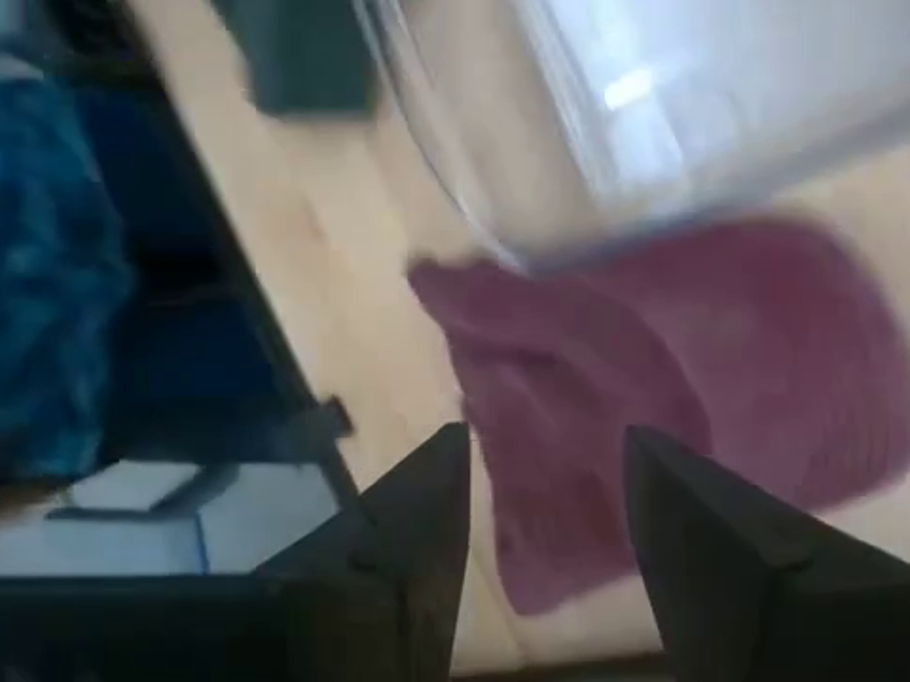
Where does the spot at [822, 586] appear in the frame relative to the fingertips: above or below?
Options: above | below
below
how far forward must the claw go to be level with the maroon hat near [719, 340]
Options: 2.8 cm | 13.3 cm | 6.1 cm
13.3 cm
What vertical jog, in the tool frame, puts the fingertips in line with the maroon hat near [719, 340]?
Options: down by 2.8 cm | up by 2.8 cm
down by 2.8 cm
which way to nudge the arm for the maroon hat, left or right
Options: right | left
right
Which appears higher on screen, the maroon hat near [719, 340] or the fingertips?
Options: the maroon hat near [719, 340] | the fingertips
the maroon hat near [719, 340]
